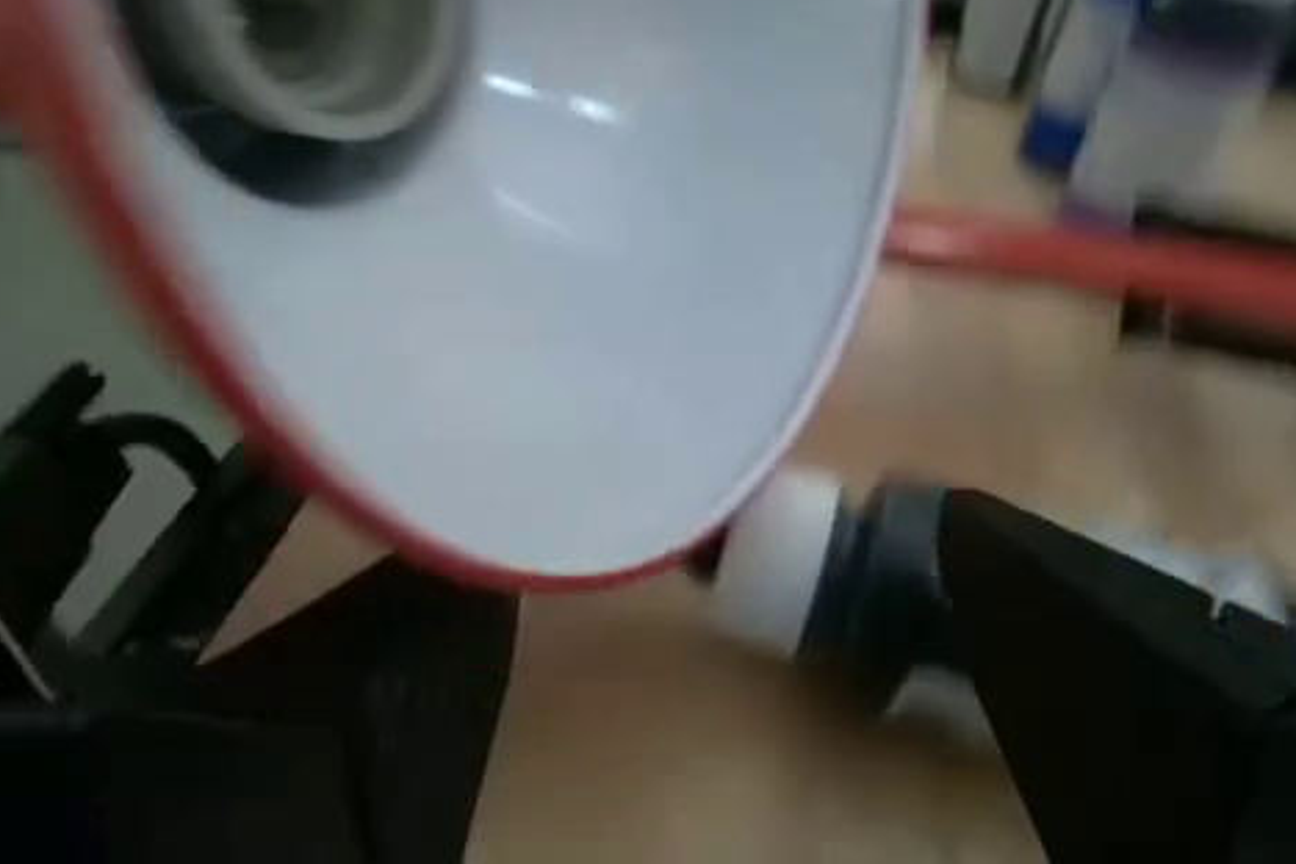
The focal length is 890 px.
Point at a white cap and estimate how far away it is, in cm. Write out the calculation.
Pixel: (782, 588)
Edge pixels: (727, 542), (821, 569)
Apparent size = √((821 − 727)² + (569 − 542)²) = 98 px
Actual size ≈ 1.3 cm
Distance from the camera = focal length × actual size / apparent size = 890 × 1.3 / 98 = 11.8 cm
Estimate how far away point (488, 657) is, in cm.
8.8
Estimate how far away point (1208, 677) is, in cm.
6.2
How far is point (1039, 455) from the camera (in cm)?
19.0
